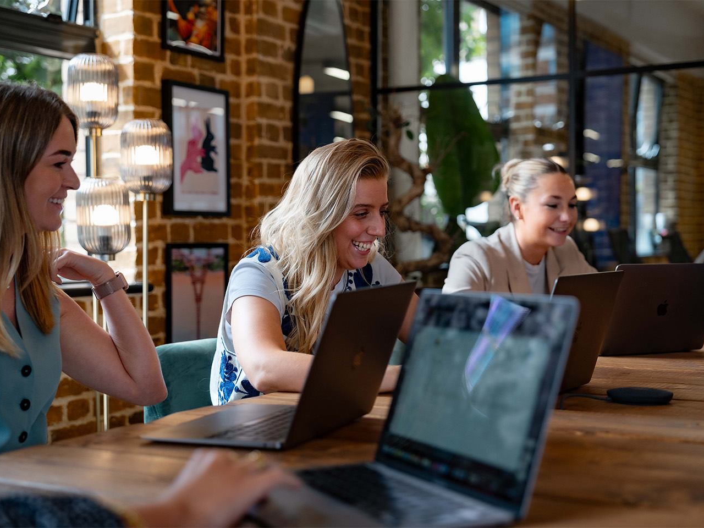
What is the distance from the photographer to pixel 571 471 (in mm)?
1016

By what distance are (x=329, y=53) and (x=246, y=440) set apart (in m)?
4.09

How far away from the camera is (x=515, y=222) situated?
3.16 metres

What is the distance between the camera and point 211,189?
4.10 metres

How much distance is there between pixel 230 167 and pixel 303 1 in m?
1.29

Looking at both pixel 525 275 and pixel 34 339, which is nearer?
pixel 34 339

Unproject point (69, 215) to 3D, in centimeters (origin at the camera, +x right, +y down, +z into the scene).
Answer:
(-138, -24, 362)

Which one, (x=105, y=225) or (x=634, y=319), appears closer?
(x=634, y=319)

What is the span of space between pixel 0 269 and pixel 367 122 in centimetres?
405

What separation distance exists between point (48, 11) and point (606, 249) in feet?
11.7

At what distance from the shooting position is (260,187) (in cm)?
435

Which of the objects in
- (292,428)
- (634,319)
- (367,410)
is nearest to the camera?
(292,428)

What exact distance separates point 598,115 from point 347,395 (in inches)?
164

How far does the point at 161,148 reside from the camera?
10.6 ft

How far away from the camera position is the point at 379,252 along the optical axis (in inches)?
100

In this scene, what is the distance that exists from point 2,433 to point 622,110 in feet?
14.3

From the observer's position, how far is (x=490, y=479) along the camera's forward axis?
82cm

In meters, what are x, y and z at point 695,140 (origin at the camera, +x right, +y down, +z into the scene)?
(2.14, -0.77, 4.61)

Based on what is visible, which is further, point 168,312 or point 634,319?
point 168,312

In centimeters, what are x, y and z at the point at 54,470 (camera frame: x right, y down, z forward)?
(-42, 29, 103)

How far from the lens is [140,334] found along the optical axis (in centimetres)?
183

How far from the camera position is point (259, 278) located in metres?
1.89

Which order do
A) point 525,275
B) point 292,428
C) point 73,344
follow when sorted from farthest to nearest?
point 525,275
point 73,344
point 292,428
